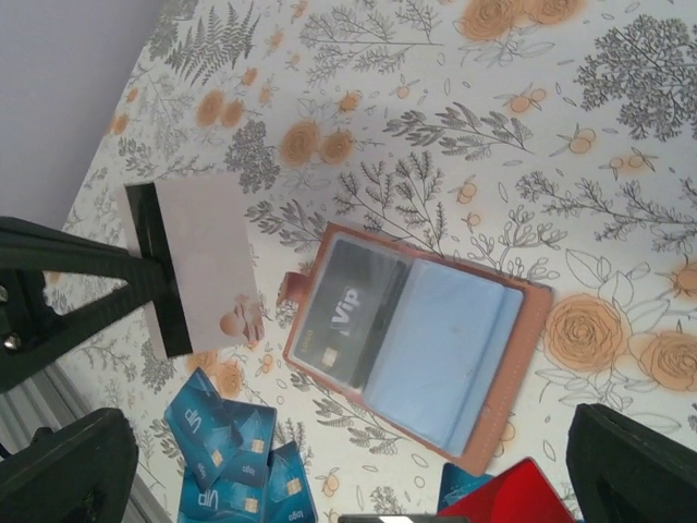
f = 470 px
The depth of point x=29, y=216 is 59.9cm.
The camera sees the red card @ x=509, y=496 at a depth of 23.5cm.
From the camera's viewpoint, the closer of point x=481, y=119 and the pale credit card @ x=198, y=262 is the pale credit card @ x=198, y=262.
